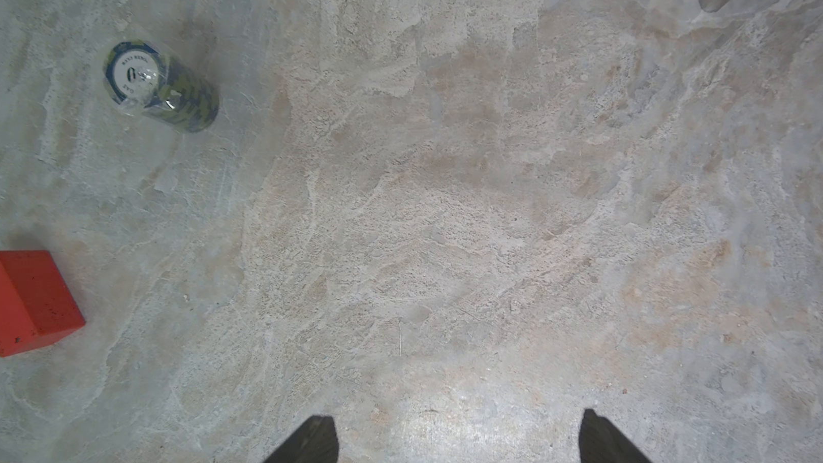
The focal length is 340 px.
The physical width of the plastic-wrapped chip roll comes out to 4 centimeters.
